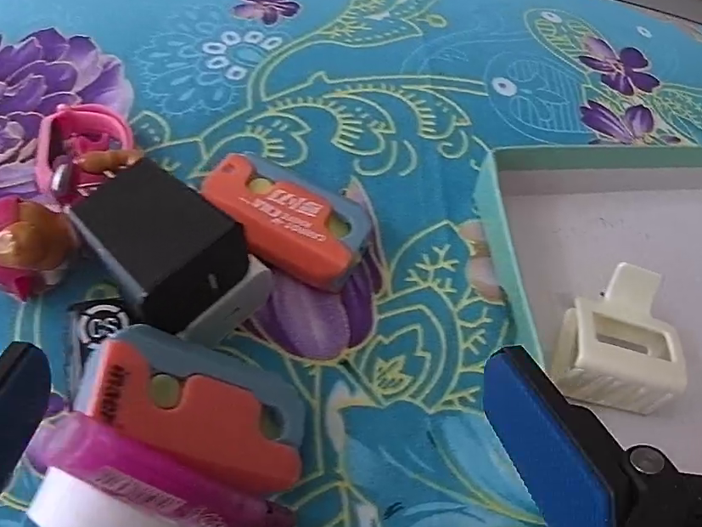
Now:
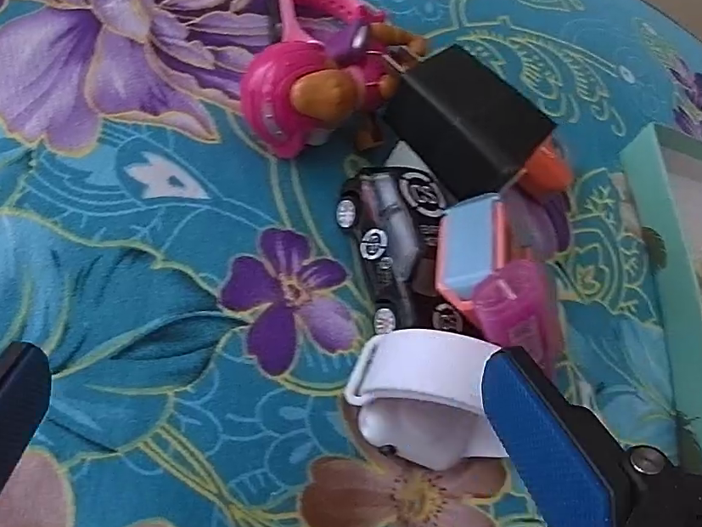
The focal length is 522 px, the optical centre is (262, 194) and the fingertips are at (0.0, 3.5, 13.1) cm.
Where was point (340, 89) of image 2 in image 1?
[16, 242]
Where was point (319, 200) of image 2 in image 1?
[51, 336]
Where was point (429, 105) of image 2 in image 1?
[87, 242]
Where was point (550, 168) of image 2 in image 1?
[316, 253]
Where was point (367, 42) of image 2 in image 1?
[72, 178]
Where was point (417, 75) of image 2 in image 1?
[79, 212]
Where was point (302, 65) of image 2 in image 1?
out of view
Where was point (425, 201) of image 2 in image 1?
[101, 336]
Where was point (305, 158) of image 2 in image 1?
[51, 295]
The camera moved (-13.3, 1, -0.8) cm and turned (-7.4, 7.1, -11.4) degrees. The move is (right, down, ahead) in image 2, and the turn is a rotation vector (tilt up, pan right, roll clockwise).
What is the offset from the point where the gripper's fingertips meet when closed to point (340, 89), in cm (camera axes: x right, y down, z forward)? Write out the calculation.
Same point in image 1: (16, 242)
Lens distortion: large, but it has little effect on this depth
Corrected for the turn = (16, 242) rotated by (7.4, -7.1, 11.4) degrees = (-67, 116)
Parallax in x = -67 - 340 = -407 px
Pixels from centre = -67 - 262 = -329 px
Depth = (focal length * move right - pixels from centre * move ahead) / parallax = (522 * (-13.3) - (-329) * (-0.8)) / (-407) = (-6942.6 - 263.2) / (-407) = -7205.8 / (-407) = 17.7 cm
Right of the camera = (x - centre x) * depth / focal length = (340 - 262) * 17.7 / 522 = 2.6 cm
Down from the camera = (y - centre y) * depth / focal length = (89 - 194) * 17.7 / 522 = -3.6 cm
Offset = (right, down, depth) - fingertips = (2.6, -3.6, 17.7) - (0.0, 3.5, 13.1) = (2.6, -7.1, 4.6) cm
Between the fingers? no
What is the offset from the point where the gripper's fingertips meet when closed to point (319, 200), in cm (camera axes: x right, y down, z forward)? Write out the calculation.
Same point in image 1: (51, 336)
Lens distortion: large, but it has little effect on this depth
Corrected for the turn = (51, 336) rotated by (7.4, -7.1, 11.4) degrees = (-41, 220)
Parallax in x = -41 - 319 = -360 px
Pixels from centre = -41 - 262 = -303 px
Depth = (focal length * move right - pixels from centre * move ahead) / parallax = (522 * (-13.3) - (-303) * (-0.8)) / (-360) = (-6942.6 - 242.4) / (-360) = -7185 / (-360) = 20.0 cm
Right of the camera = (x - centre x) * depth / focal length = (319 - 262) * 20.0 / 522 = 2.2 cm
Down from the camera = (y - centre y) * depth / focal length = (200 - 194) * 20.0 / 522 = 0.2 cm
Offset = (right, down, depth) - fingertips = (2.2, 0.2, 20.0) - (0.0, 3.5, 13.1) = (2.2, -3.3, 6.9) cm
Between the fingers? no
